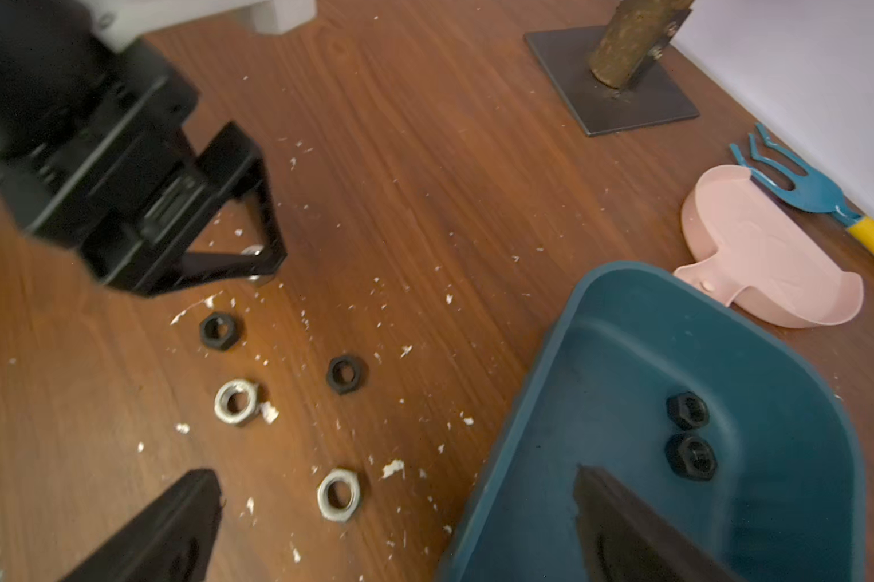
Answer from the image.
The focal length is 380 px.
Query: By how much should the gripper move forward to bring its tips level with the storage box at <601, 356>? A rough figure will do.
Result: 17cm.
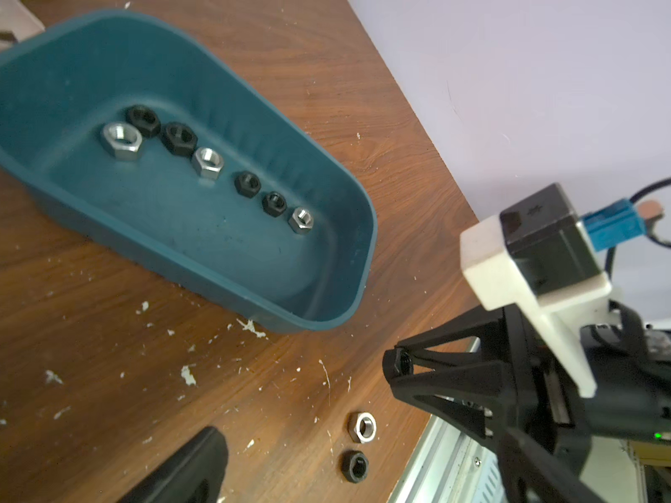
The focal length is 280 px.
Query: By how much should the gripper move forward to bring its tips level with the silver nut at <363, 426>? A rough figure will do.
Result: 12cm.
